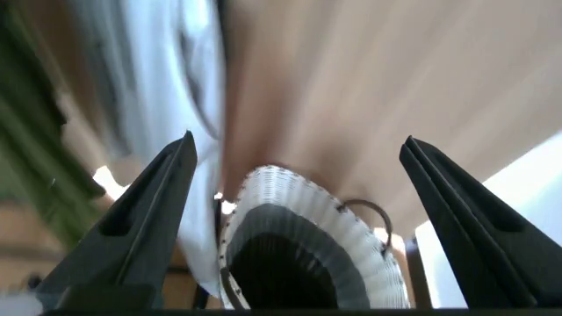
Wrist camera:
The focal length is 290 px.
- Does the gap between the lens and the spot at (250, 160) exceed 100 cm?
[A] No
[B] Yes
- A
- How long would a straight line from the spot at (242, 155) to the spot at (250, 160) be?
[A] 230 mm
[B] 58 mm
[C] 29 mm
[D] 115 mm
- C
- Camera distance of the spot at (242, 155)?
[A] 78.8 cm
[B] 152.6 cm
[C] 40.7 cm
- A
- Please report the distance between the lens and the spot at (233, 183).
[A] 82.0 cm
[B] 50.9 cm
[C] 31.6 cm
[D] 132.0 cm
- A
